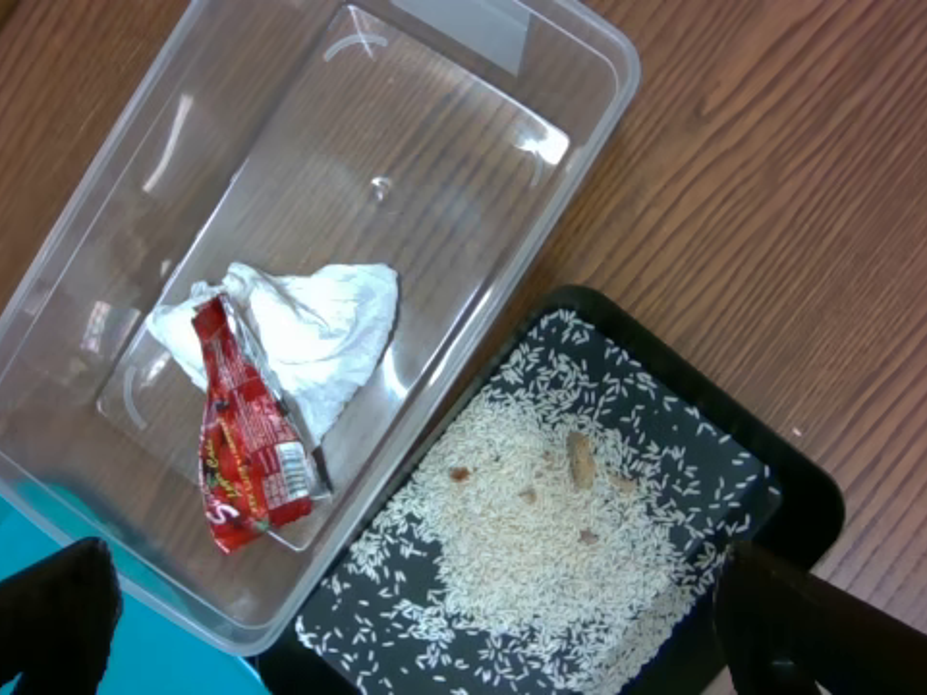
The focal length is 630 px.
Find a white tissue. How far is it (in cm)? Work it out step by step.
Position in the image: (317, 317)
Opposite edges: (199, 282), (373, 366)
Size in the image = √((373 - 199)² + (366 - 282)²) = 193 px
Physical size ≈ 11.2 cm
Distance from the camera = focal length × physical size / size in the image = 630 × 11.2 / 193 = 36.6 cm
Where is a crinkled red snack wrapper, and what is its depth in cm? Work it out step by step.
Position in the image: (257, 473)
Opposite edges: (212, 299), (269, 528)
Size in the image = √((269 - 212)² + (528 - 299)²) = 236 px
Physical size ≈ 12.9 cm
Distance from the camera = focal length × physical size / size in the image = 630 × 12.9 / 236 = 34.4 cm
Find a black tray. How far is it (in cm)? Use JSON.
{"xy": [802, 504], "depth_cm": 32.8}
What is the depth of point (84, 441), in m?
0.378
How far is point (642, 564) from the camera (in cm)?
34.7
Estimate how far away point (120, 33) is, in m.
0.384
